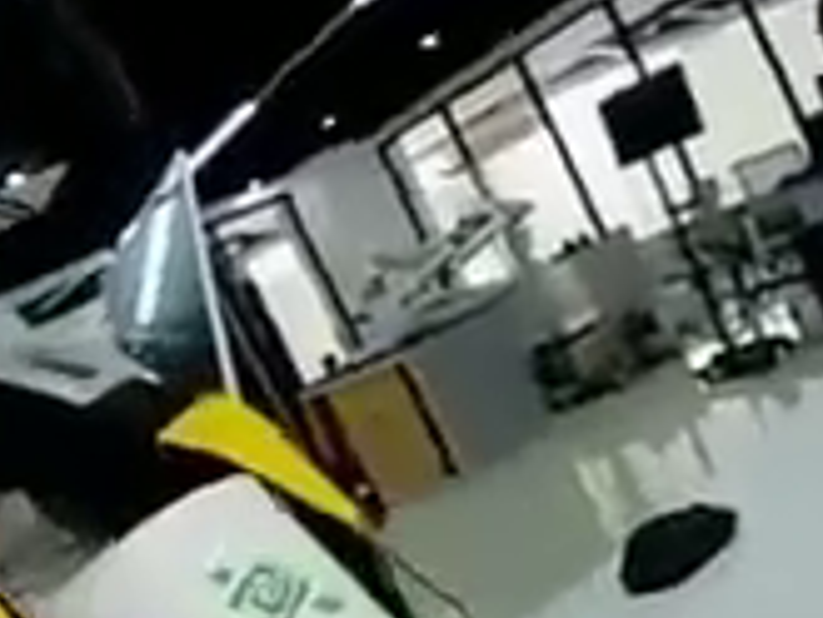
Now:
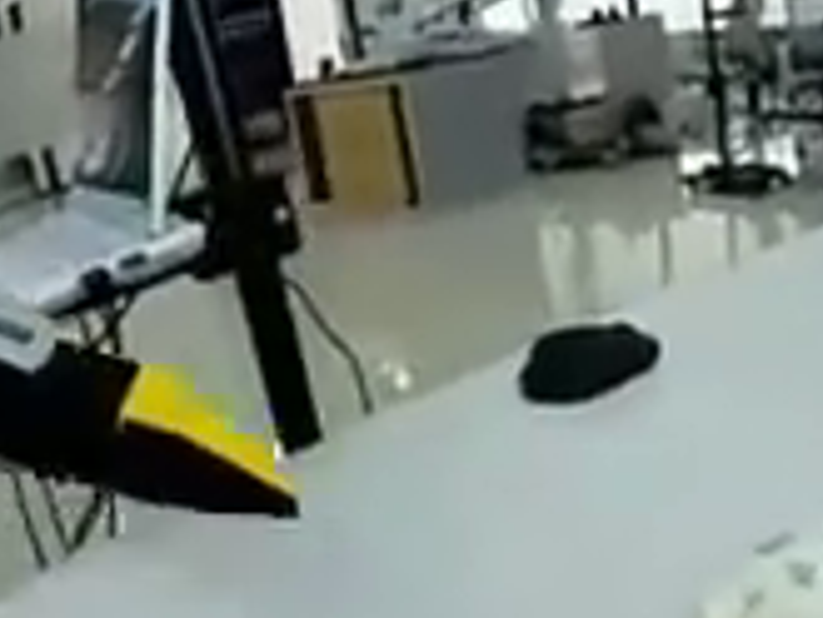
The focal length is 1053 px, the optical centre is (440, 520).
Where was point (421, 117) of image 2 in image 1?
[435, 387]
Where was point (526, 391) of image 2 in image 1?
[628, 588]
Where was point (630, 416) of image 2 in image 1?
[728, 578]
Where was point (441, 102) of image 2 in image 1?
[449, 368]
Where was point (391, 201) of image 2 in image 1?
[430, 475]
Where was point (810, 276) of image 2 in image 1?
out of view
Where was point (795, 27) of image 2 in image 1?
[753, 198]
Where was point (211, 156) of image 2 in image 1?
hidden
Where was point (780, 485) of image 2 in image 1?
out of view
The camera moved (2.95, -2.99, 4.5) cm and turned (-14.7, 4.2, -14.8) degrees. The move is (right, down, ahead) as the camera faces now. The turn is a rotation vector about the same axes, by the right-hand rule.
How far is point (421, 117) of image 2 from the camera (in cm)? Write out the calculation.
Same point in image 1: (435, 387)
Lens distortion: too large to triangulate
Depth by eye ~ 468.6 cm
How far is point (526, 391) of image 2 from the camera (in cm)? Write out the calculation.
Same point in image 1: (628, 588)
Lens distortion: small
Without the rotation = (628, 588) rotated by (14.7, -4.2, 14.8) degrees = (563, 355)
Disparity in x = 563 - 526 = 37 px
Pixels from centre = 563 - 440 = 123 px
Depth = (focal length * move right - pixels from centre * move ahead) / disparity = (1053 * 2.95 - 123 * 4.5) / 37 = (3106.35 - 553.5) / 37 = 2552.85 / 37 = 69.0 cm
